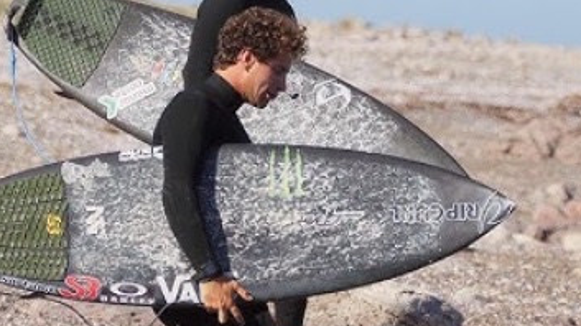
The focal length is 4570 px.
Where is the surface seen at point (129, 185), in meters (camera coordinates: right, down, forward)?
(-0.53, 0.07, 14.88)

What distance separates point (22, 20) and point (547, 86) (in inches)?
1875

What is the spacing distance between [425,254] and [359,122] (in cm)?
500

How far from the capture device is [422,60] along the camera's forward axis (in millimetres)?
72655

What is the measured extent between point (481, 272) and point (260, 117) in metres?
11.0

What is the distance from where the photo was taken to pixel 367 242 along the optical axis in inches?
591

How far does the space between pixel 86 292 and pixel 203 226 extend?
1416 mm

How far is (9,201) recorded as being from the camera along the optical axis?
50.5ft

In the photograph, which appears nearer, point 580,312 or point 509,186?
point 580,312

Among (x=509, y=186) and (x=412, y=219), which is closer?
(x=412, y=219)

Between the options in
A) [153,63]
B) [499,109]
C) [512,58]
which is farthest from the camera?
[512,58]

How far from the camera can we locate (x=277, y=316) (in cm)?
1806

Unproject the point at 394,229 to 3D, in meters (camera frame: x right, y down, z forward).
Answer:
(0.34, 0.22, 15.13)

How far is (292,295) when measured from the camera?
14601 millimetres

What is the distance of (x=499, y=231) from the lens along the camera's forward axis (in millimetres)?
35151

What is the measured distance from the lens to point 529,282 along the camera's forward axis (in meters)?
30.6

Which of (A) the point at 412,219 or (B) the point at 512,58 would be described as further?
(B) the point at 512,58

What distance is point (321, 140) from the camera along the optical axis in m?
20.1

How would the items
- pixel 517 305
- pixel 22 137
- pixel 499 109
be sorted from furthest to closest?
pixel 499 109 → pixel 22 137 → pixel 517 305

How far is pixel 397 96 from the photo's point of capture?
192 feet

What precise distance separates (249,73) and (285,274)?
1.17 m

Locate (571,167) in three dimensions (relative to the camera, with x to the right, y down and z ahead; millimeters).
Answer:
(2851, 42, 46258)

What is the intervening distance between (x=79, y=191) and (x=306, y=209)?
82 cm
